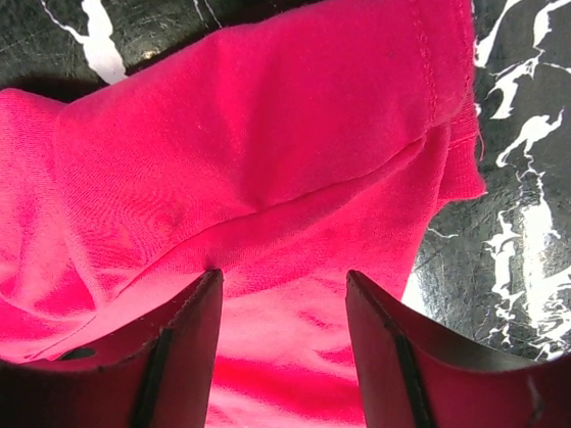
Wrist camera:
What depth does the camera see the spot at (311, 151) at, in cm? 10.4
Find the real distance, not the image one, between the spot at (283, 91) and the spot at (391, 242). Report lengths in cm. 7.0
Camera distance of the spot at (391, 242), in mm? 143
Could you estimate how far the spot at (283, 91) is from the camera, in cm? 10.1
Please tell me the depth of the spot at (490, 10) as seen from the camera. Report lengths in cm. 11.0
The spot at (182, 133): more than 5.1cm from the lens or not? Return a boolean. true
